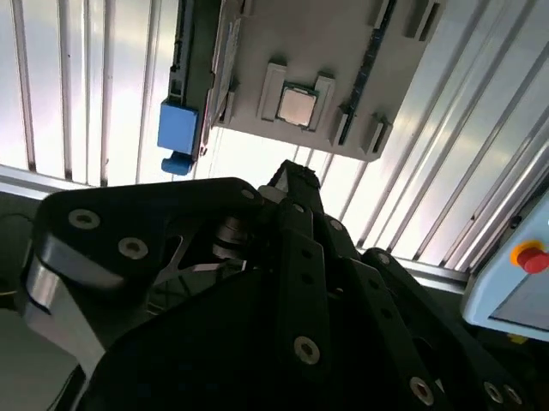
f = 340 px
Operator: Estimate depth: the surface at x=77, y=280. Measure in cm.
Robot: 6.8 centimeters.
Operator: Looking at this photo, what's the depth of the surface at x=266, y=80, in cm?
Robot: 31.9 centimeters.
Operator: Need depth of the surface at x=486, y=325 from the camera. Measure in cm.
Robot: 45.3 centimeters.
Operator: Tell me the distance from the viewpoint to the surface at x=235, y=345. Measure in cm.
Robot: 6.7 centimeters.
